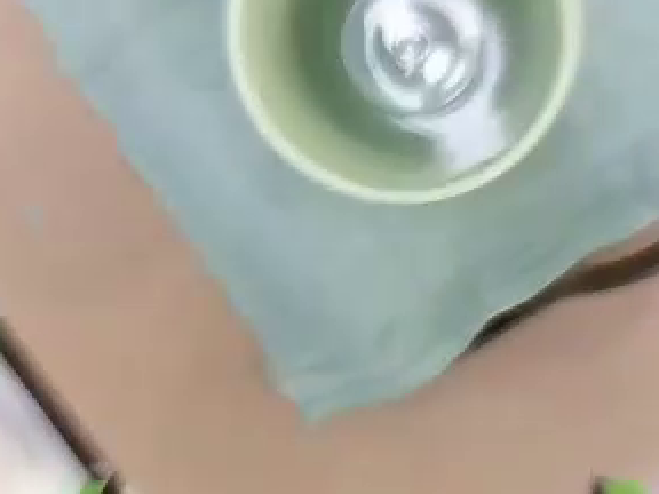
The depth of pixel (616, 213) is 35.4 centimetres.
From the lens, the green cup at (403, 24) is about 35.1 centimetres away.
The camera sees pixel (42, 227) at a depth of 40.3 centimetres.
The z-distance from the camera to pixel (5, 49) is 38.2 centimetres.
